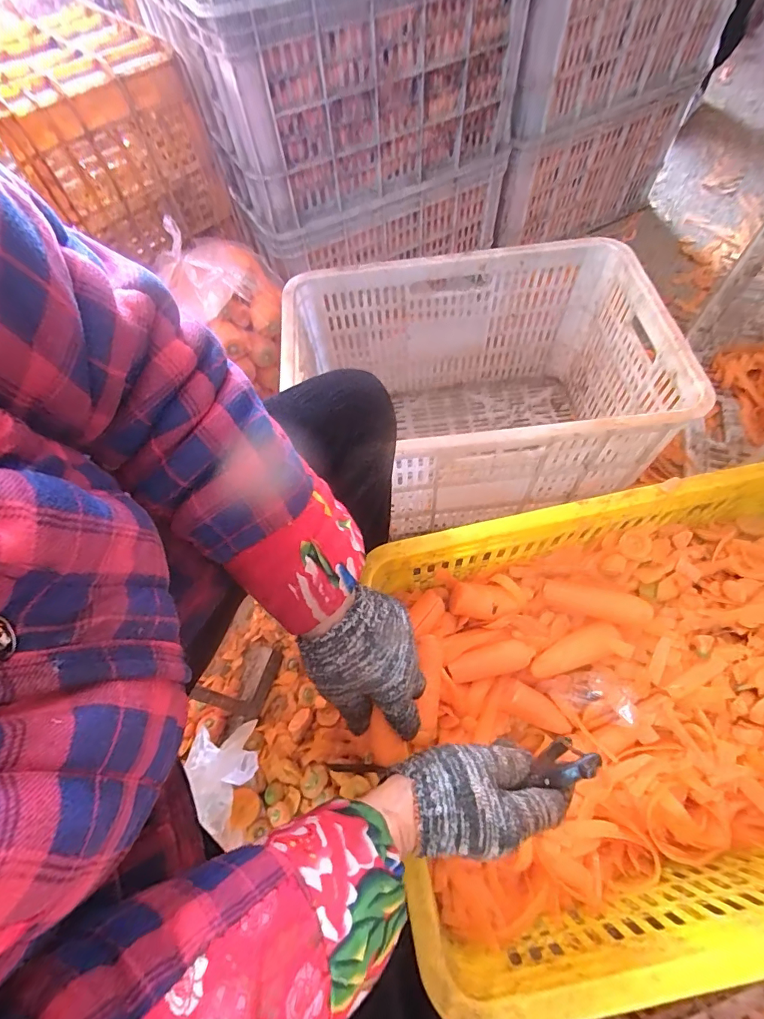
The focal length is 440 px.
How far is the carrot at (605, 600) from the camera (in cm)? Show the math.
Endpoints: (542, 590), (654, 615)
Real size ≈ 12.6 cm
Size in the image = √((654 − 542)² + (615 − 590)²) = 115 px
Depth = focal length × real size ÷ size in the image = 440 × 12.6 ÷ 115 = 48.2 cm
